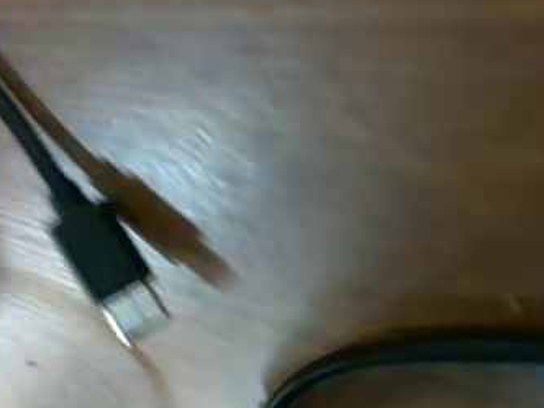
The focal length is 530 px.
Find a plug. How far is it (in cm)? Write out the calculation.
Position in the image: (94, 240)
Edge pixels: (73, 203), (147, 333)
Apparent size = sqrt((147 - 73)**2 + (333 - 203)**2) = 150 px
Real size ~ 2.6 cm
Distance from the camera = focal length * real size / apparent size = 530 * 2.6 / 150 = 9.2 cm
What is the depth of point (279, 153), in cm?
6.5
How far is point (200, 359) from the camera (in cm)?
10.0
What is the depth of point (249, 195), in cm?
7.1
